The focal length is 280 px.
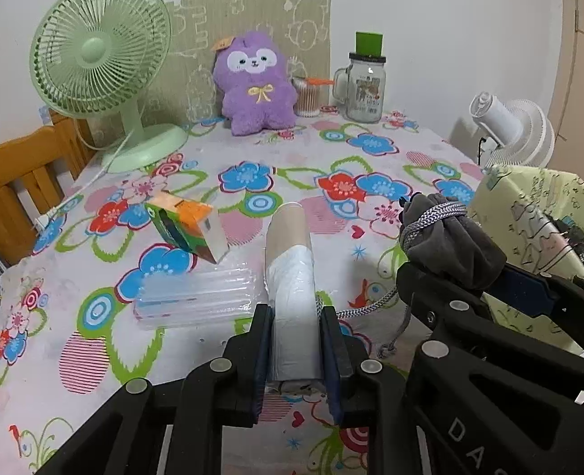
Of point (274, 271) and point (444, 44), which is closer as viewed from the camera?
point (274, 271)

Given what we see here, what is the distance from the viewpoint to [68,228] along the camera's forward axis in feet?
0.94

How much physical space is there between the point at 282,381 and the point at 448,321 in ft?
0.20

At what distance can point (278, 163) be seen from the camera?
378mm

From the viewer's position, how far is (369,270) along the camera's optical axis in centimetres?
23.3

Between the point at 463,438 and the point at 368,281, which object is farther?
the point at 368,281

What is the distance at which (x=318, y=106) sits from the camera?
530 mm

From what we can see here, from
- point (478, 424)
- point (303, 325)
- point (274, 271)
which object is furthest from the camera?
point (274, 271)

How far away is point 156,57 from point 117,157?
186 millimetres

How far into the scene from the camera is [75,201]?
0.34m

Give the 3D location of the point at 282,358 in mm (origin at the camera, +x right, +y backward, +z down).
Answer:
(-3, -95, 44)

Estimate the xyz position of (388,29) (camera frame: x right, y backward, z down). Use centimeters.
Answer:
(23.1, -49.8, -50.1)

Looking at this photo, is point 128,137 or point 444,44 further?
point 444,44

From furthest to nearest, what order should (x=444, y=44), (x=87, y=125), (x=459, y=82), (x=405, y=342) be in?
(x=459, y=82) > (x=444, y=44) > (x=87, y=125) > (x=405, y=342)

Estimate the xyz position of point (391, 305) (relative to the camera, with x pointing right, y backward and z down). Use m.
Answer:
(0.079, -0.205, 0.054)

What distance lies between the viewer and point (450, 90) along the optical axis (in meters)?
0.64

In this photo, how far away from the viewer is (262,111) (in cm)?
44.3

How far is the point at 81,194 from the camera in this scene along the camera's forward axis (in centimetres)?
34.9

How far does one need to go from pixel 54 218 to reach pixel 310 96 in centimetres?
50.9

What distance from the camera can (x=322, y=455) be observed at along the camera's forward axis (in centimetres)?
12.6

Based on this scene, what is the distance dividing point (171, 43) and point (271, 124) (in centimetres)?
28.6

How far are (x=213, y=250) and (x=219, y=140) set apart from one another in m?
0.29

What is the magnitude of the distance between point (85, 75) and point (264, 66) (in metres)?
0.30
